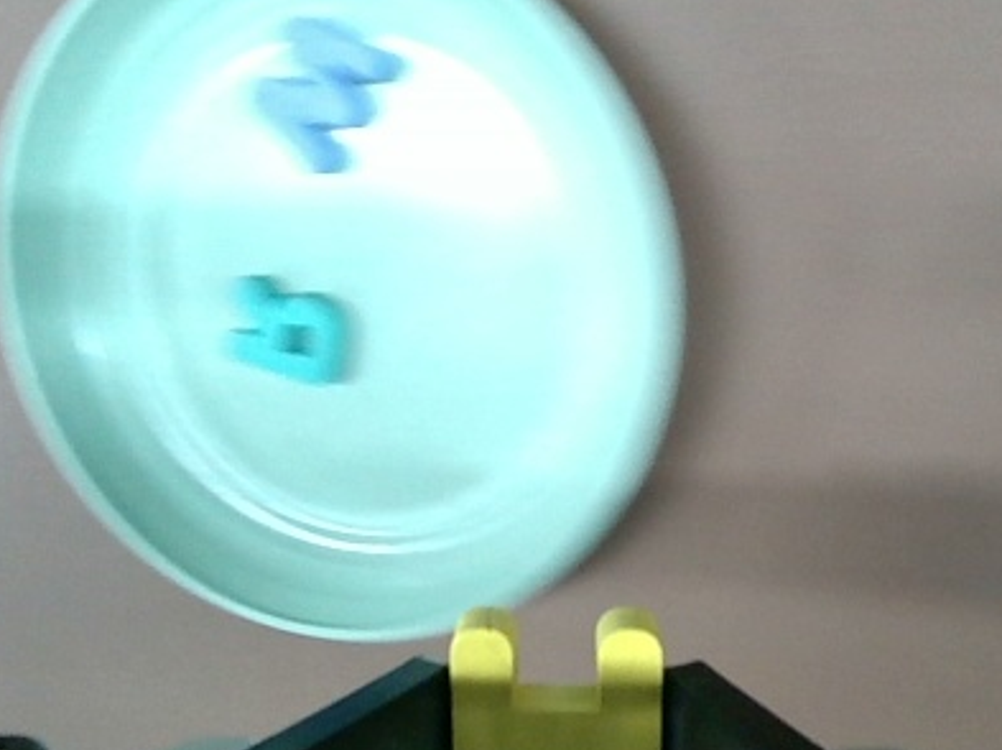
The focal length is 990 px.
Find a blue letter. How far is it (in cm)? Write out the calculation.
Position in the image: (322, 93)
Edge pixels: (291, 138), (353, 33)
Size in the image = √((353 − 291)² + (138 − 33)²) = 122 px
Actual size ≈ 3.4 cm
Distance = focal length × actual size ÷ size in the image = 990 × 3.4 ÷ 122 = 27.6 cm
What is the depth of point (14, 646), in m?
0.348
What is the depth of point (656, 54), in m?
0.254
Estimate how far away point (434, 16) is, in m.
0.255
